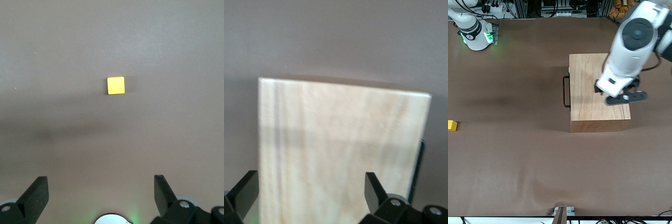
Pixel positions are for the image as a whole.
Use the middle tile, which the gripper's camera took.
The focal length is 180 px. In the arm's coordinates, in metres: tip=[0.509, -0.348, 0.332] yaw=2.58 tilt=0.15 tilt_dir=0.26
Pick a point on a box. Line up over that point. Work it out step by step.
Box: at (345, 135)
Where the gripper would land: (325, 136)
Gap right in the image ≈ 0.032 m
Gap up in the image ≈ 0.002 m
Image right, in the arm's axes = (cos(yaw), sin(yaw)) = (cos(2.58), sin(2.58)) = (-0.846, 0.533)
Image up, in the arm's axes = (-sin(yaw), cos(yaw)) = (-0.533, -0.846)
Move = gap right × image right + gap up × image up = 0.032 × (-0.846, 0.533) + 0.002 × (-0.533, -0.846) = (-0.028, 0.015) m
Target = tip + move = (0.509, -0.348) + (-0.028, 0.015) = (0.481, -0.333) m
Length of the move = √((-0.028)² + 0.015²) = 0.032 m
Lined up before moving (within 0.02 m)? 0.032 ≥ 0.02, so no
